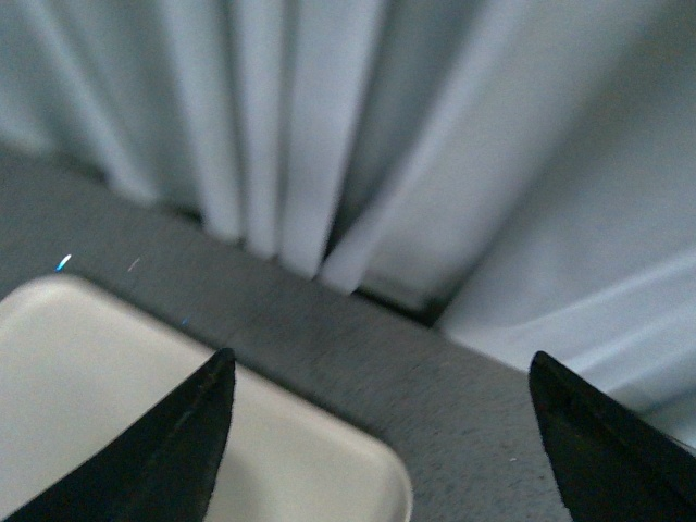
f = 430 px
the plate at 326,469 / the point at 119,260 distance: 8.6 in
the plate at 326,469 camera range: 10.5 in
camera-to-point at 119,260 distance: 13.0 in
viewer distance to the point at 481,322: 12.2 in
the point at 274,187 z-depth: 11.8 in
